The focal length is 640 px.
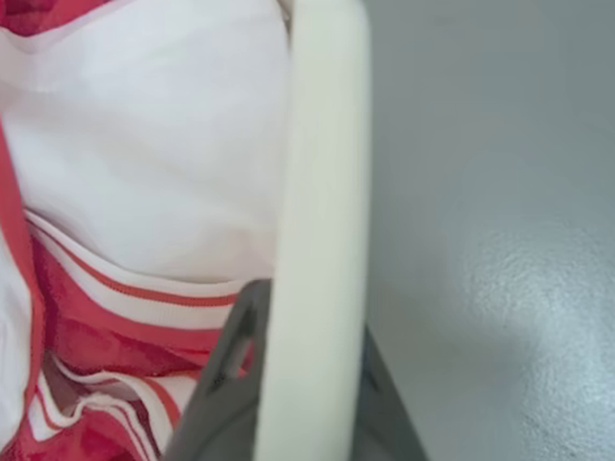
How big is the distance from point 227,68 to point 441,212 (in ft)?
0.276

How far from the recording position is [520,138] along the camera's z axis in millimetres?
208

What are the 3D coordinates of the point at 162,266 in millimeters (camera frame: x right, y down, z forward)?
(-40, 10, 176)

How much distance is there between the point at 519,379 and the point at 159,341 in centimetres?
11.3

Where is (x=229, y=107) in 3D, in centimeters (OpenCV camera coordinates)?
(-2.1, -3.3, 17.3)

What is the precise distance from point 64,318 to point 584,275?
0.526 ft

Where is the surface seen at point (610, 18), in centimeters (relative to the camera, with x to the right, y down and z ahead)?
(9.5, -6.6, 20.6)

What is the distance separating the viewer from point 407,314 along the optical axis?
211mm

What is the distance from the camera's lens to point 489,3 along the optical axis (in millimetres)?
213

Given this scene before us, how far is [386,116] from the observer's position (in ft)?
0.708

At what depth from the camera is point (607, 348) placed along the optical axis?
0.658 feet

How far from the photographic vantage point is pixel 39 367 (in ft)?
0.612

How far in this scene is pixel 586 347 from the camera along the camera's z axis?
0.202m

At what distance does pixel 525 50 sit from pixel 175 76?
11.2cm

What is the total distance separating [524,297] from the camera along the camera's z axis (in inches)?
8.09

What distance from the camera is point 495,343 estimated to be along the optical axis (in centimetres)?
20.6

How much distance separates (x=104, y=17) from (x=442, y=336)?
142 millimetres

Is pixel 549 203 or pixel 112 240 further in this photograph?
pixel 549 203

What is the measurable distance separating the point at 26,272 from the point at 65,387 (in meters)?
0.041

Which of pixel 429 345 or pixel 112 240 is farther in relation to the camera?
pixel 429 345
